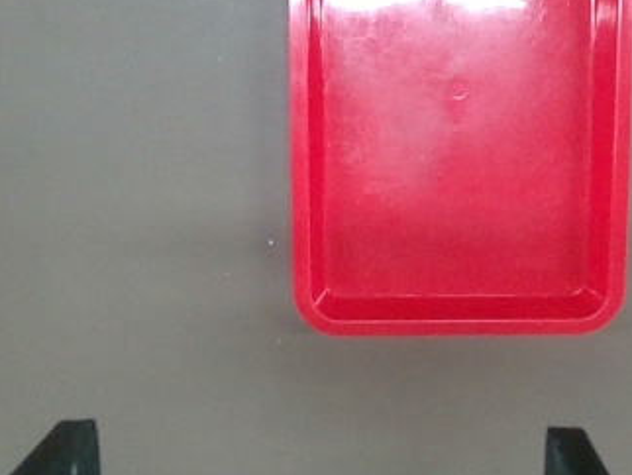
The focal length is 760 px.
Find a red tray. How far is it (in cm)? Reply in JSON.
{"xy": [464, 36], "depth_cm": 60.9}
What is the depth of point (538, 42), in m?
0.609
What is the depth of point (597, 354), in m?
0.642
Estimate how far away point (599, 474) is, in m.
0.129
